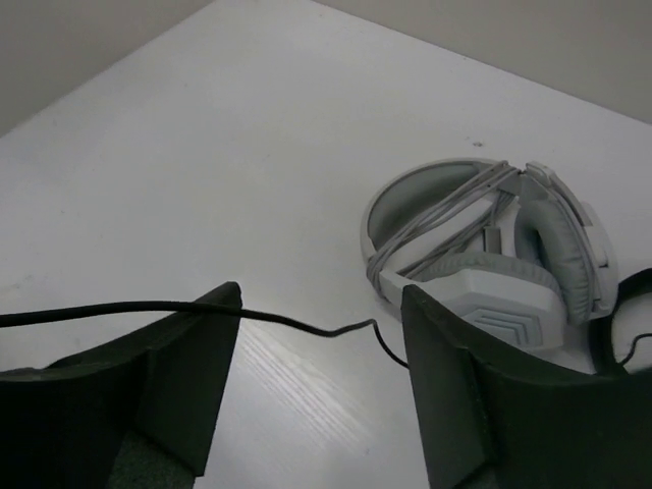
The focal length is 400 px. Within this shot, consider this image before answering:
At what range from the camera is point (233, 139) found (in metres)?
0.536

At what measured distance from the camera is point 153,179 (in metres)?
0.512

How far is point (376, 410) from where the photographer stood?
0.344 metres

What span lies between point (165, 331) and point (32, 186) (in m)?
0.568

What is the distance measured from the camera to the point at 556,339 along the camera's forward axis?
0.300 metres

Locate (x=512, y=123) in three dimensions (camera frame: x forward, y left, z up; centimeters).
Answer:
(50.3, -22.6, 14.9)

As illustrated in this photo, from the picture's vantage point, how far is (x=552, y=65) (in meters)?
0.508

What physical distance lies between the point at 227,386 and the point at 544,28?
54.3cm

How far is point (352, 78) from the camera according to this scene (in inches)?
22.78

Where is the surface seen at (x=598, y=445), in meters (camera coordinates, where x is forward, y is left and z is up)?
(0.049, -0.033, -0.026)

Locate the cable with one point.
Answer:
[291,320]

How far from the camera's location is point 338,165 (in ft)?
1.621

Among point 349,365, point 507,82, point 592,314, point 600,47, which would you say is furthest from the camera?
point 507,82

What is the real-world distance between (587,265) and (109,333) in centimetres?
44.0

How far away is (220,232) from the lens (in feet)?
1.503

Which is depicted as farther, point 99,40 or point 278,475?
point 99,40

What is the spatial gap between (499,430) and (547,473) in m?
0.011

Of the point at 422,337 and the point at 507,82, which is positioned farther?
the point at 507,82
